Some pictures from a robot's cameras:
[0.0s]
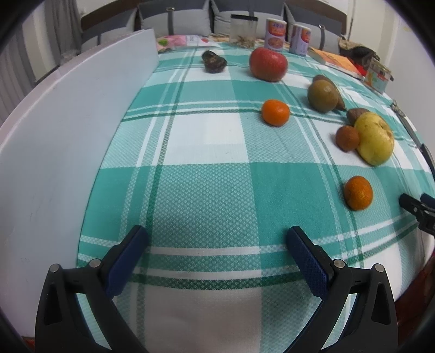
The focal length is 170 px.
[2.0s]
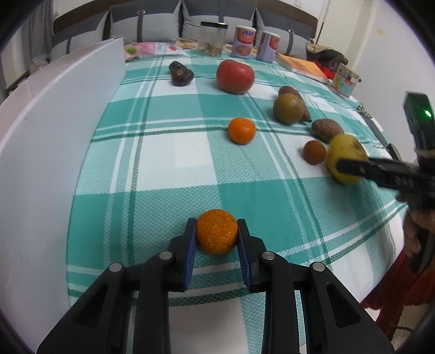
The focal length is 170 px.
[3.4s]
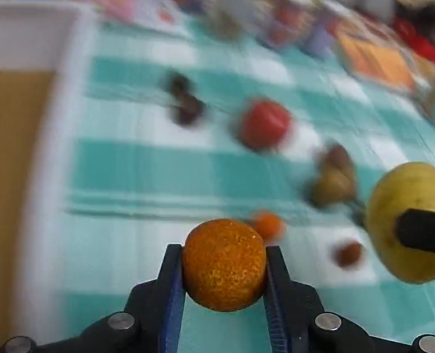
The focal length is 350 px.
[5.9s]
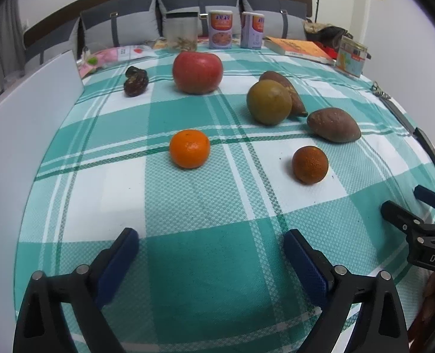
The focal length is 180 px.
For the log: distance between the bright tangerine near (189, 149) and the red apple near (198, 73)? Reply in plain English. The direct distance between the bright tangerine near (189, 149) and the red apple near (198, 73) works out to 0.121 m.
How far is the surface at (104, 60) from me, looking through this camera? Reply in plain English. The photo places the surface at (104, 60) at a depth of 0.333 m.
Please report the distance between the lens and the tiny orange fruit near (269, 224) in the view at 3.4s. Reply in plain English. The tiny orange fruit near (269, 224) in the view at 3.4s lies at roughly 0.336 m from the camera.
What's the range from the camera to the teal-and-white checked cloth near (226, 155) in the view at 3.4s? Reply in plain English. The camera sees the teal-and-white checked cloth near (226, 155) in the view at 3.4s at a depth of 0.412 m.
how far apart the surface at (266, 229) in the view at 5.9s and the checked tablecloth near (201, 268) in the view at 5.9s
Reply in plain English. The surface at (266, 229) in the view at 5.9s and the checked tablecloth near (201, 268) in the view at 5.9s are 0.050 m apart.
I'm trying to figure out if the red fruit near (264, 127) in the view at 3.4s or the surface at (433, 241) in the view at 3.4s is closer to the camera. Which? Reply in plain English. In the comparison between the red fruit near (264, 127) in the view at 3.4s and the surface at (433, 241) in the view at 3.4s, the closer to the camera is the surface at (433, 241) in the view at 3.4s.
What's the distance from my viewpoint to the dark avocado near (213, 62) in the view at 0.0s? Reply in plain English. The estimated depth of the dark avocado near (213, 62) in the view at 0.0s from the camera is 0.247 m.
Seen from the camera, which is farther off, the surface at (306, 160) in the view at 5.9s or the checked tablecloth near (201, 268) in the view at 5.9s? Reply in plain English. From the camera's viewpoint, the farther of the surface at (306, 160) in the view at 5.9s and the checked tablecloth near (201, 268) in the view at 5.9s is the surface at (306, 160) in the view at 5.9s.
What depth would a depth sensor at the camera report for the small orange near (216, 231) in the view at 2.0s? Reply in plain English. The small orange near (216, 231) in the view at 2.0s has a depth from the camera of 0.104 m.
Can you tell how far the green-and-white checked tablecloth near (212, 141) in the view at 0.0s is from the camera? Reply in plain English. The depth of the green-and-white checked tablecloth near (212, 141) in the view at 0.0s is 0.159 m.
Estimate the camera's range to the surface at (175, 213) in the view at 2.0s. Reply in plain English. The z-distance from the camera to the surface at (175, 213) in the view at 2.0s is 0.135 m.
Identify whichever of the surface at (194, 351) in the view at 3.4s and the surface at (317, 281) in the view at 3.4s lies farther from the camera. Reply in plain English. Depth comparison of the surface at (194, 351) in the view at 3.4s and the surface at (317, 281) in the view at 3.4s: the farther is the surface at (317, 281) in the view at 3.4s.
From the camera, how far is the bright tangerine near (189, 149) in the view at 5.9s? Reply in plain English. The camera depth at the bright tangerine near (189, 149) in the view at 5.9s is 0.134 m.
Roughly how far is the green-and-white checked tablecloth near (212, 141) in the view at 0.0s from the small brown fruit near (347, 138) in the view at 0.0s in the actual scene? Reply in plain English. A straight line from the green-and-white checked tablecloth near (212, 141) in the view at 0.0s to the small brown fruit near (347, 138) in the view at 0.0s would be 0.152 m long.
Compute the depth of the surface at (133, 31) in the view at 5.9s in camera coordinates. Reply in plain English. Looking through the camera, the surface at (133, 31) in the view at 5.9s is about 0.807 m away.
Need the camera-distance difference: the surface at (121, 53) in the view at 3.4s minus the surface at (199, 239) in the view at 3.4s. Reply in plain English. How much farther the surface at (121, 53) in the view at 3.4s is than the surface at (199, 239) in the view at 3.4s from the camera: 0.368 m.
